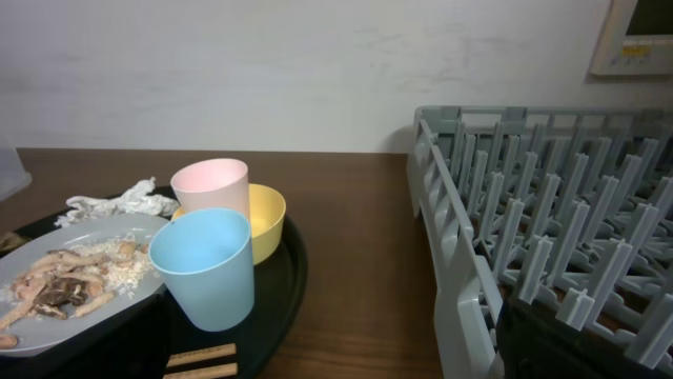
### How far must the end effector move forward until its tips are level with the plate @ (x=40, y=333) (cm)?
14 centimeters

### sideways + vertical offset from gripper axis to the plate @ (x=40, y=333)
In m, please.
left by 0.25 meters and down by 0.16 meters

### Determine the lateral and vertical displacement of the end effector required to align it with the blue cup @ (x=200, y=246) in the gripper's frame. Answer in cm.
left by 12 centimeters and down by 10 centimeters

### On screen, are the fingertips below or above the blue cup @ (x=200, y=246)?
below

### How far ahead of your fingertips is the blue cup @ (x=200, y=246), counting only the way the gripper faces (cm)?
18 centimeters

